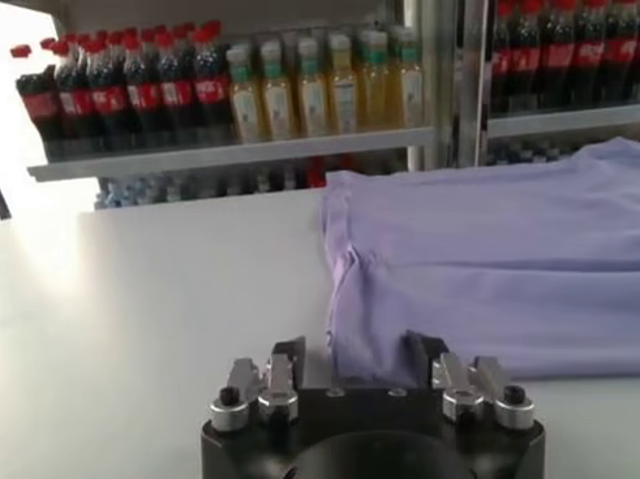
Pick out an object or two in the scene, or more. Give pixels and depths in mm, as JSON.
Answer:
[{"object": "shirt", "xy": [540, 262], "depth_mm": 295}]

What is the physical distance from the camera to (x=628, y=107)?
94.0cm

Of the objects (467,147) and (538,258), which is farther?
(467,147)

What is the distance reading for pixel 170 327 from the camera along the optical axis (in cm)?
28.0

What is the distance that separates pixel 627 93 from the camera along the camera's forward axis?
971 millimetres

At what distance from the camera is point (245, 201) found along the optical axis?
0.446 m

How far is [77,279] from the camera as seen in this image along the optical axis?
0.344m

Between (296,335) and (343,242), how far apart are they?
0.105m

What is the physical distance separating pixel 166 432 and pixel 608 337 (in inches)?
9.30

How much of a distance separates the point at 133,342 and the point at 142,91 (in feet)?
2.562

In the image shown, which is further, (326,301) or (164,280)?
(164,280)

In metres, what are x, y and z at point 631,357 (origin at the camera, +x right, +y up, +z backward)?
(0.160, -0.060, -0.211)

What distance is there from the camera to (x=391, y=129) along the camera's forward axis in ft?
3.161

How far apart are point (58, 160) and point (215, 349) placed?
914 millimetres

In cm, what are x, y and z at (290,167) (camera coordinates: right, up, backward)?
(-8.3, 20.2, -120.9)

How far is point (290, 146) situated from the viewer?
3.116 ft

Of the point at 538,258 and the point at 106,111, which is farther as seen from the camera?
the point at 106,111

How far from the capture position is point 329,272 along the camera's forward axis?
318mm
